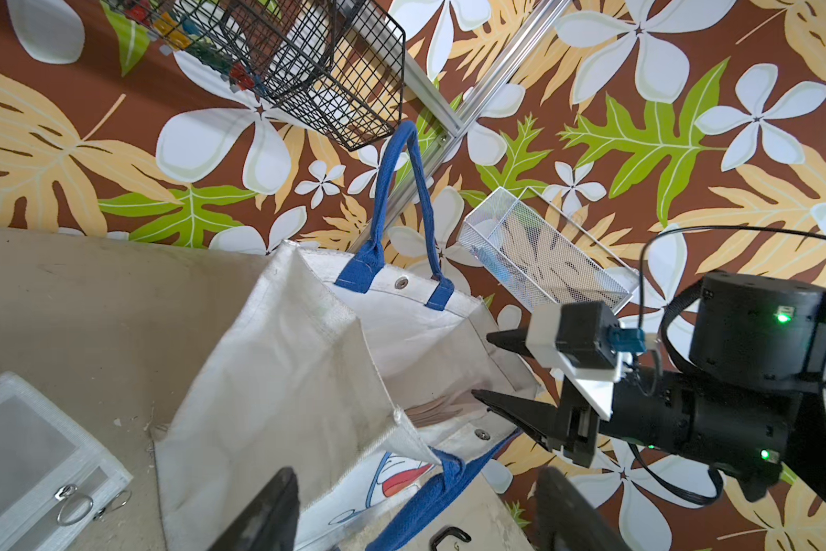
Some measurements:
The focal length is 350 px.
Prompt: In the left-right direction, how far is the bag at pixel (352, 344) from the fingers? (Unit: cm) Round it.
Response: Left: 4 centimeters

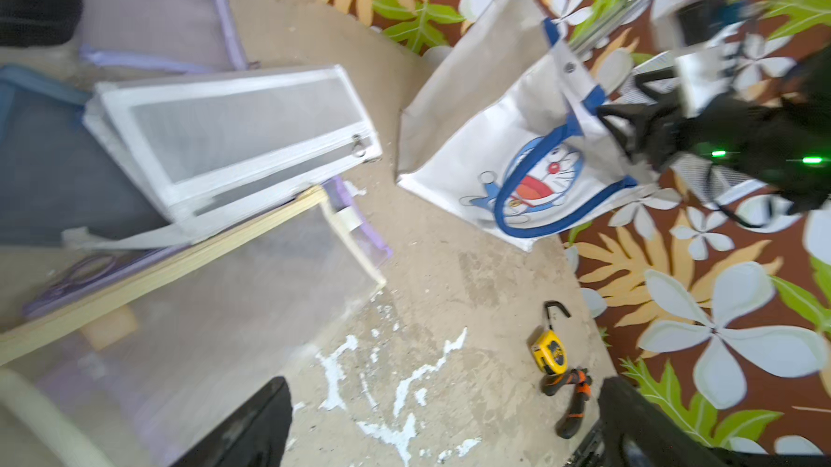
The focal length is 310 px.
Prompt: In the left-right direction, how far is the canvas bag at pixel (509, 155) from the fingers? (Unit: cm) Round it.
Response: Right: 8 centimeters

